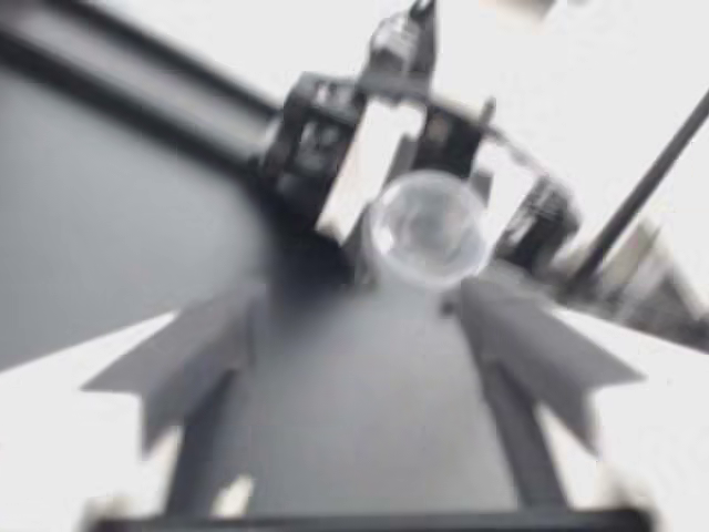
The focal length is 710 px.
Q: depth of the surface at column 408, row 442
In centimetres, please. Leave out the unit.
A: 46.2
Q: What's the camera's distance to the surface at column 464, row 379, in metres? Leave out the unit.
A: 0.552
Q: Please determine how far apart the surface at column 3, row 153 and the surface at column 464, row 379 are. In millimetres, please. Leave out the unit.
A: 378
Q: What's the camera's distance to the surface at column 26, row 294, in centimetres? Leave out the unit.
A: 40.7
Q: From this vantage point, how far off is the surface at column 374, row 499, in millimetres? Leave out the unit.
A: 410
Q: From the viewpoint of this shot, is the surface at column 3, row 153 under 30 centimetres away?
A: No
